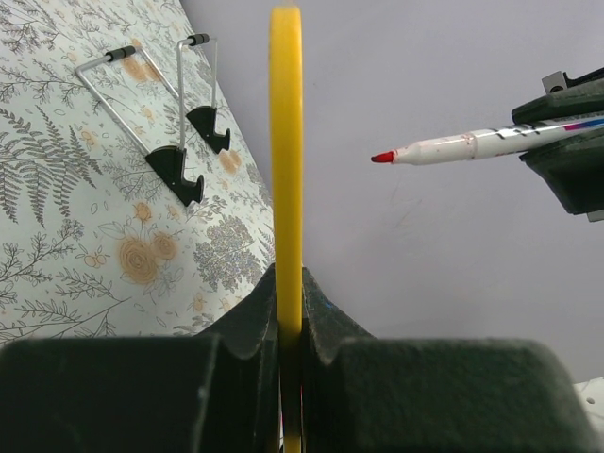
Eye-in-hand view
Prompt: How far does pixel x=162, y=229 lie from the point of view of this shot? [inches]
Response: 15

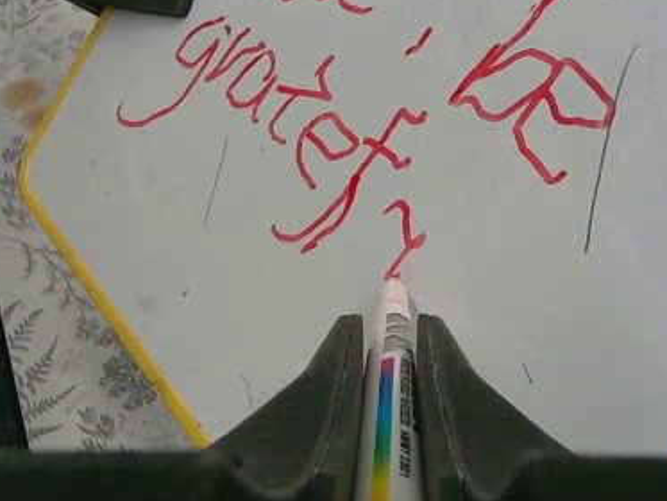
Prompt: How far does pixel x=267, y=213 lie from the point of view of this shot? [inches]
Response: 9

